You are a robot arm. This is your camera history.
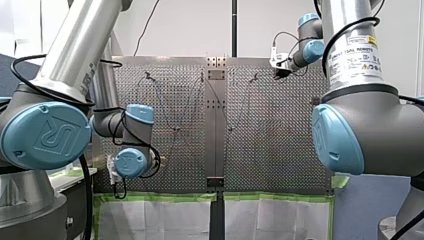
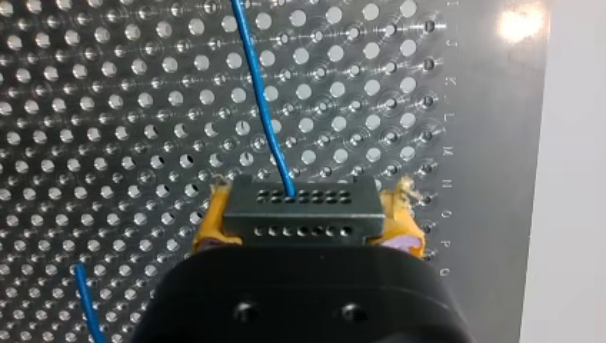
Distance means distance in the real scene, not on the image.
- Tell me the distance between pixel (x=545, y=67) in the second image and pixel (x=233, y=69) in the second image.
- 17.4 cm
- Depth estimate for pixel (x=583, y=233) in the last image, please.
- 27.0 cm
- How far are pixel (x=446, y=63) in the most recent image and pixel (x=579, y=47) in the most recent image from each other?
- 7.3 cm
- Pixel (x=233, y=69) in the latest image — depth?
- 25.6 cm
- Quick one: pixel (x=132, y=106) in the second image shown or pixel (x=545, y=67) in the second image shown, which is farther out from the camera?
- pixel (x=132, y=106) in the second image shown
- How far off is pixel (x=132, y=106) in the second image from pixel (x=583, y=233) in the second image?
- 29.6 cm
